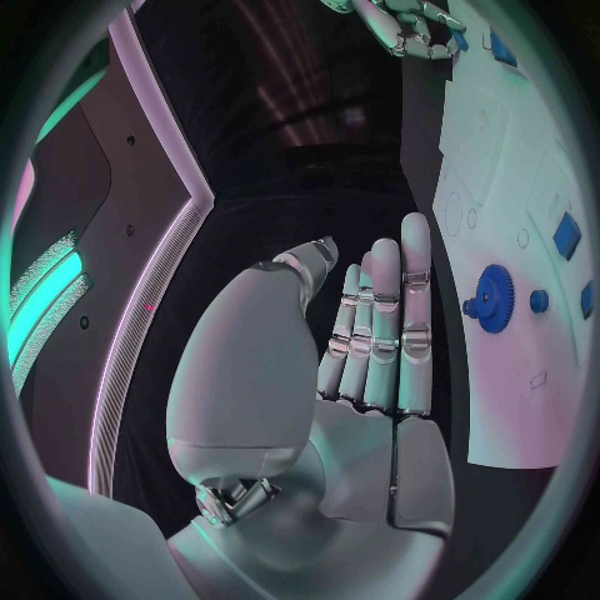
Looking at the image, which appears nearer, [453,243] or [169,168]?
[453,243]

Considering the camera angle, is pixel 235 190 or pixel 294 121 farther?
pixel 235 190

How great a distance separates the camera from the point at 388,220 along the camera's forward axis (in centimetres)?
87.3

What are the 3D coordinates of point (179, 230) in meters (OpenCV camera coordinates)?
(-1.073, -0.496, 1.213)

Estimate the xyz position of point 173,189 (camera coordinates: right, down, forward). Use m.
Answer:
(-1.134, -0.789, 1.119)

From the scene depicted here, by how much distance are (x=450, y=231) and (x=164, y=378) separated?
1.387 m

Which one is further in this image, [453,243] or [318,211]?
[318,211]

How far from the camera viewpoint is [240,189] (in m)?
1.363

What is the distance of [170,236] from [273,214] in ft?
2.993

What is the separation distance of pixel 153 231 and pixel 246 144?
3.113 ft

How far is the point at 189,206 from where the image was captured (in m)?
1.273

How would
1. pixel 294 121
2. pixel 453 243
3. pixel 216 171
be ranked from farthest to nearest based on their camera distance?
pixel 216 171, pixel 294 121, pixel 453 243

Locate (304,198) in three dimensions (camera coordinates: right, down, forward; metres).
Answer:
(0.013, -0.579, 1.111)

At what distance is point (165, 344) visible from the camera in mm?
924

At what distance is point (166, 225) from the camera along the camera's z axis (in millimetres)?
1137

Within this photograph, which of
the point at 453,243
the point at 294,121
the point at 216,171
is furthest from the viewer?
the point at 216,171

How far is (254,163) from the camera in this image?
1.126 m

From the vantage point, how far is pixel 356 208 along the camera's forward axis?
960 millimetres

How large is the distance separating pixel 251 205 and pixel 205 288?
24.66 inches

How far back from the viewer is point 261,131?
98.6 centimetres

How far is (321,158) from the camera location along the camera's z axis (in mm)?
1108

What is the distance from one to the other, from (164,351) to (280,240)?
3.207 feet

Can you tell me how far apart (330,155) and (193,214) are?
1.251 m
